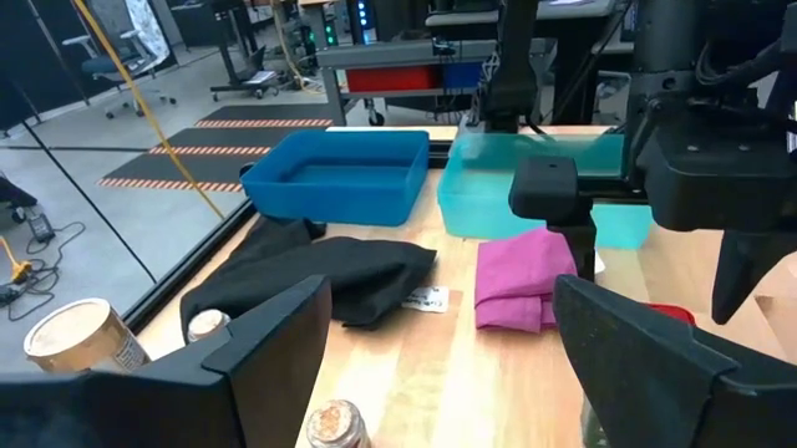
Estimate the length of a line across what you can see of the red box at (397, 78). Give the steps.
Physical span ~ 55.4 cm
Edge pixels: (348, 81), (440, 77)
Apparent span = sqrt((440 - 348)**2 + (81 - 77)**2) = 92 px
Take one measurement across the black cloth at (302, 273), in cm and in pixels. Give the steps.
Physical span ~ 26.1 cm
Edge pixels: (209, 276), (430, 270)
Apparent span = sqrt((430 - 209)**2 + (276 - 270)**2) = 221 px
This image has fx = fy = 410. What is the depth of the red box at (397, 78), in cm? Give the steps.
Depth = focal length * physical span / apparent span = 410 * 55.4 / 92 = 246.9 cm
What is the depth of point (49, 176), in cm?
317.6
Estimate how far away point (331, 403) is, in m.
0.29
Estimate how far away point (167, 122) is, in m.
3.92
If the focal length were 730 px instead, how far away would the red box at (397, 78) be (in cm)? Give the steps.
Depth = focal length * physical span / apparent span = 730 * 55.4 / 92 = 439.6 cm
